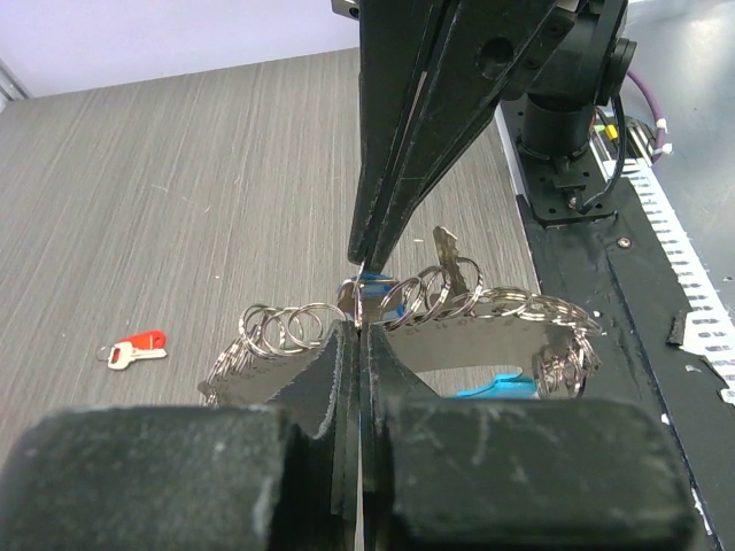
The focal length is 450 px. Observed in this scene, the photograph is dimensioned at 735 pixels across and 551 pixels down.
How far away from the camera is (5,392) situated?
15.39 inches

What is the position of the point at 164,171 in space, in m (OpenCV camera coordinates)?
(-0.240, -0.125, 0.527)

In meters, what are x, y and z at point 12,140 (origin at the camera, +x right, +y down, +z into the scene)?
(-0.493, -0.190, 0.617)

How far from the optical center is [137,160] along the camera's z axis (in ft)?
1.80

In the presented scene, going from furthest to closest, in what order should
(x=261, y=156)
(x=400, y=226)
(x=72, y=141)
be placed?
(x=72, y=141) > (x=261, y=156) > (x=400, y=226)

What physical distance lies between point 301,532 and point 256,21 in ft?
2.34

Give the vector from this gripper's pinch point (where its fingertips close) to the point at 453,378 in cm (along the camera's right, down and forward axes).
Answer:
(6.7, 5.7, 18.8)

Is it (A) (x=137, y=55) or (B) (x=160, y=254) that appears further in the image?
(A) (x=137, y=55)

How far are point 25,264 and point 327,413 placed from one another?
541 millimetres

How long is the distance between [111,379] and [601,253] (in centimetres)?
42.9

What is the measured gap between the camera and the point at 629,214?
39.2 cm

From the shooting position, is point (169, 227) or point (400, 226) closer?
point (400, 226)

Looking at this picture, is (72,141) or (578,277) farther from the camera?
(72,141)

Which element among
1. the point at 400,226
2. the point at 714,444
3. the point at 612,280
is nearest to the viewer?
the point at 400,226

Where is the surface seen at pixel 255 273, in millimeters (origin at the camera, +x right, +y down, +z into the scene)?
(-106, -4, 423)

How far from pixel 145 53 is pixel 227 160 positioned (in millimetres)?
295

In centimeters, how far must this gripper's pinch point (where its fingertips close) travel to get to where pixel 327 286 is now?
25.5

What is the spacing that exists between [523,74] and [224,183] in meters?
0.41

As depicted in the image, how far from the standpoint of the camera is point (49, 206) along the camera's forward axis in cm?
52.4

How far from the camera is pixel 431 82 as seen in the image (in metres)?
0.11

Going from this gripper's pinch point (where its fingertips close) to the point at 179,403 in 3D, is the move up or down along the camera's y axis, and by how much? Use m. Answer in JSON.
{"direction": "down", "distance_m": 0.083}

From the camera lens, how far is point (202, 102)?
0.60m

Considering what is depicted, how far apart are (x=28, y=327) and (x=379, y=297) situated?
0.43 m

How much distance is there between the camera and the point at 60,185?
1.784ft

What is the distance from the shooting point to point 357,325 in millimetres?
139

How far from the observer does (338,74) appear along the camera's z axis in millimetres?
589

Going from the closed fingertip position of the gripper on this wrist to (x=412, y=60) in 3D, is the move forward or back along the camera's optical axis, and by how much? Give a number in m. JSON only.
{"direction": "back", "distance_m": 0.037}
